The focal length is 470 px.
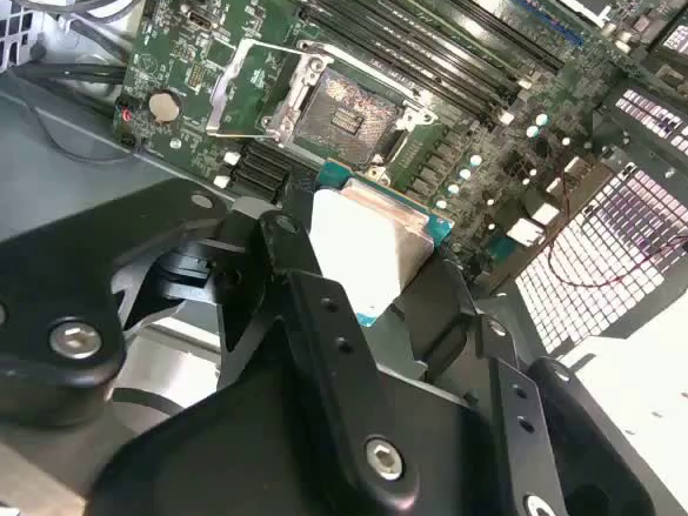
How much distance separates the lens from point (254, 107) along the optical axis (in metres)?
0.32

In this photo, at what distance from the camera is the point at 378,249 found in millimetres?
146

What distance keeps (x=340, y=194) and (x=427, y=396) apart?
67mm

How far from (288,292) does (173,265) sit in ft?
0.10

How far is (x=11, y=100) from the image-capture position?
0.991ft

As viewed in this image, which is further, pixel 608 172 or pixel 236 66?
pixel 608 172

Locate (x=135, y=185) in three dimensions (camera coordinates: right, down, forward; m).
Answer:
(-0.138, -0.048, 0.305)

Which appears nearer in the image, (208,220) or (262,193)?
(208,220)

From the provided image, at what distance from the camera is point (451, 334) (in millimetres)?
127

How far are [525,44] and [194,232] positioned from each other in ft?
0.87

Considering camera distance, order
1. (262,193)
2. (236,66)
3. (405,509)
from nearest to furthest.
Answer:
(405,509)
(236,66)
(262,193)

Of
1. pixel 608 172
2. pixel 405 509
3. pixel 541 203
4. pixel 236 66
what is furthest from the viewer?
pixel 541 203

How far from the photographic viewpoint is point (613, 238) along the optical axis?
0.927 feet

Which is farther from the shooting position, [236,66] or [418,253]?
[236,66]

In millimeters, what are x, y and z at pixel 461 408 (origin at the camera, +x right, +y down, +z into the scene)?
(23, 29, 90)

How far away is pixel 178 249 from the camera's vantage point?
3.84 inches

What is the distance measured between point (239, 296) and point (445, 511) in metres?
0.06

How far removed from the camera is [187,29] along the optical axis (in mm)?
287

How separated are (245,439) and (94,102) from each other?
13.36 inches

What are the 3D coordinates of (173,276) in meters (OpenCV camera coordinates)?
(-0.037, 0.004, 0.101)

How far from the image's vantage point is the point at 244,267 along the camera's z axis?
0.353 ft

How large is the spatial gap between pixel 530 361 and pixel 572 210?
110 mm

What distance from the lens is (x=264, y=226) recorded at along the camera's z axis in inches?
4.22
